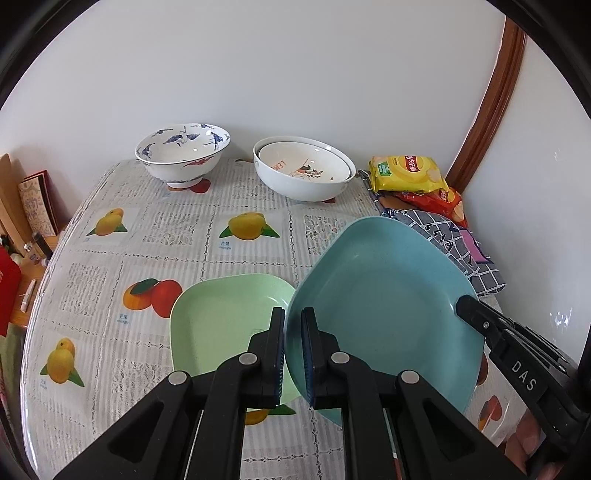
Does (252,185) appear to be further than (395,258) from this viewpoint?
Yes

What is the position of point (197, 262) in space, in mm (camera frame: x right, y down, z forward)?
(-128, 7, 289)

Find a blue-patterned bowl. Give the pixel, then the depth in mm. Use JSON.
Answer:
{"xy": [182, 153], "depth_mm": 407}

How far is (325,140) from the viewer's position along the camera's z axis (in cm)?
49.3

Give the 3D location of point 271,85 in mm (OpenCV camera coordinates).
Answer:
(-43, -360, 376)

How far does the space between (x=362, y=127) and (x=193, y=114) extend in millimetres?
397

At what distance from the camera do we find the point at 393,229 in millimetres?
159

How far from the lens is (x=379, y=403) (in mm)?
53

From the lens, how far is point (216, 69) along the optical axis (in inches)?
12.87

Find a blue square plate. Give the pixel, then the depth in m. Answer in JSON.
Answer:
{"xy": [384, 305], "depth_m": 0.148}

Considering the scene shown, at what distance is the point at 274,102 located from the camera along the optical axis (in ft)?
1.335

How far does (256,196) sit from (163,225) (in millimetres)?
171

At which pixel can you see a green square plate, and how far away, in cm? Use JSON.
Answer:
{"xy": [218, 321], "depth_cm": 23.8}

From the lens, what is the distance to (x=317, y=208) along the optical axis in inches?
15.97

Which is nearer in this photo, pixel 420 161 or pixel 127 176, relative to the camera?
pixel 127 176

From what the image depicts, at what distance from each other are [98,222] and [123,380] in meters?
0.275

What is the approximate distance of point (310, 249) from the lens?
342 mm

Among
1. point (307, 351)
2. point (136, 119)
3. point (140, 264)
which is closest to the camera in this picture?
point (307, 351)

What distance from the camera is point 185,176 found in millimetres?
331

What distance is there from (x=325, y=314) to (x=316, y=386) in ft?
0.216
